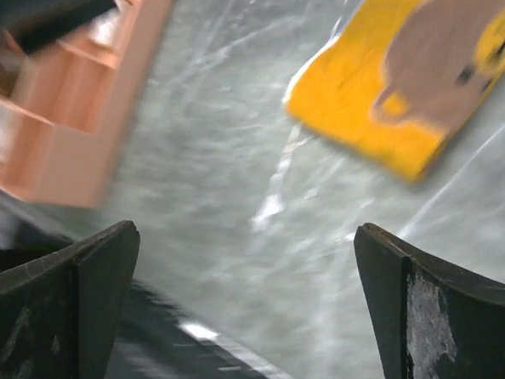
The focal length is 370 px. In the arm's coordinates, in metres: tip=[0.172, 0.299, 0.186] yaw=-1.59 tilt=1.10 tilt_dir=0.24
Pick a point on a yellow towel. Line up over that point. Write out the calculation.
Yellow towel: pixel (392, 86)
Going straight down, the gripper lands at: (351, 240)
Offset right in the image: about 0.042 m
Offset up in the image: about 0.120 m
Image right, in the arm's axes = (cos(yaw), sin(yaw)) = (cos(-1.59), sin(-1.59)) = (-0.019, -1.000)
Image up, in the arm's axes = (-sin(yaw), cos(yaw)) = (1.000, -0.019)
Move = offset right * image right + offset up * image up = 0.042 * (-0.019, -1.000) + 0.120 * (1.000, -0.019) = (0.119, -0.044) m
Target = tip + move = (0.172, 0.299) + (0.119, -0.044) = (0.291, 0.255) m
Distance to move = sqrt(0.119^2 + (-0.044)^2) = 0.127 m
Already lined up (within 0.02 m)? 0.127 >= 0.02, so no
